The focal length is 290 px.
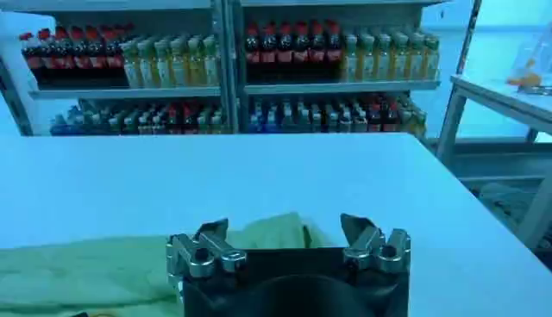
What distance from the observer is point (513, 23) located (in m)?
1.99

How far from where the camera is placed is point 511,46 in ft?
6.73

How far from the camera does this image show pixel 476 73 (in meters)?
2.11

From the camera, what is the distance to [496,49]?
2.05 metres

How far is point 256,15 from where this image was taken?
143.0cm

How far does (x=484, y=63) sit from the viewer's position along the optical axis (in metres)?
2.08

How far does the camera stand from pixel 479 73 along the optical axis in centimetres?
211.5
